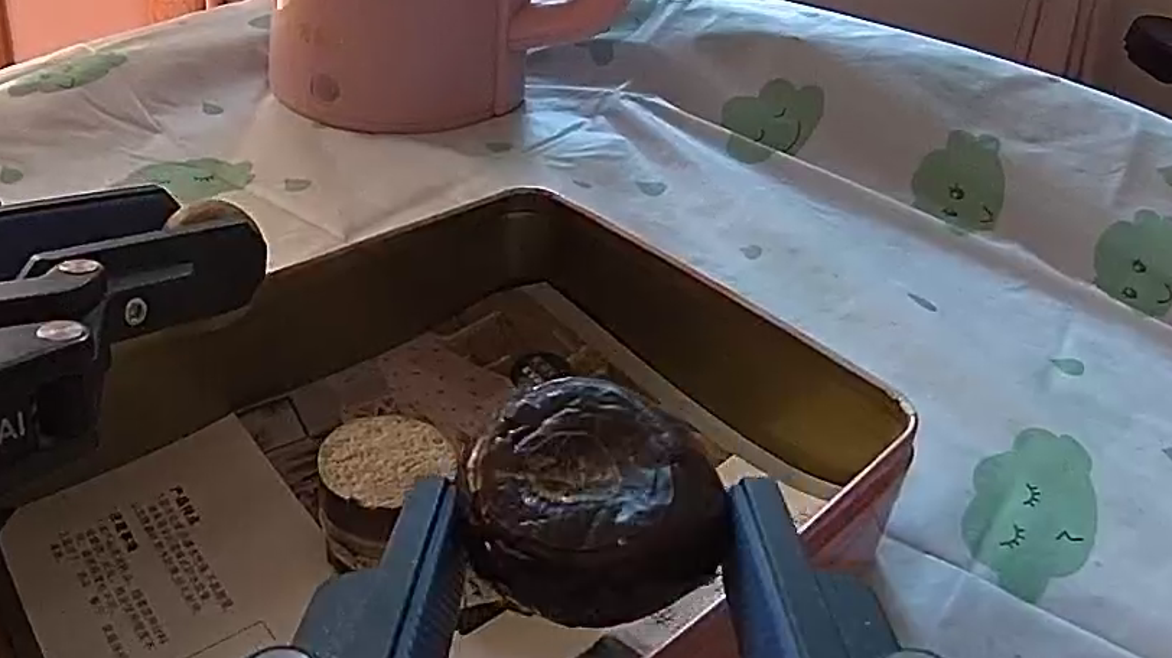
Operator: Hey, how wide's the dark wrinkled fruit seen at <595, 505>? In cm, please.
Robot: About 3.3 centimeters across.
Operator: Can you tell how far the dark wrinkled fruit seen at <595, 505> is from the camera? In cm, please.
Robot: Looks like 10.9 centimeters.
